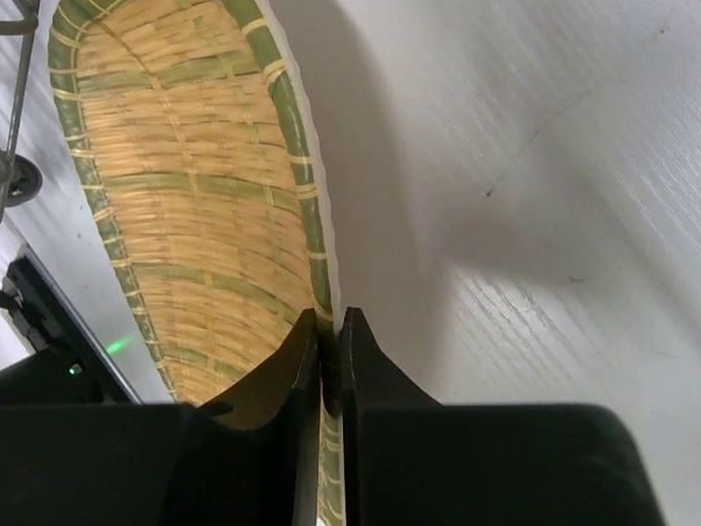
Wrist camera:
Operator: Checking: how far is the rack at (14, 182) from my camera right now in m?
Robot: 0.274 m
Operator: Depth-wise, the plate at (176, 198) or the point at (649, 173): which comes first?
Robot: the point at (649, 173)
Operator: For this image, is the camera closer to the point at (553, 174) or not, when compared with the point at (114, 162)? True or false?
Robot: true
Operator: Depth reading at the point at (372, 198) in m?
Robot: 0.167 m
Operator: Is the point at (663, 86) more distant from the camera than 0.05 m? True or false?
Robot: true
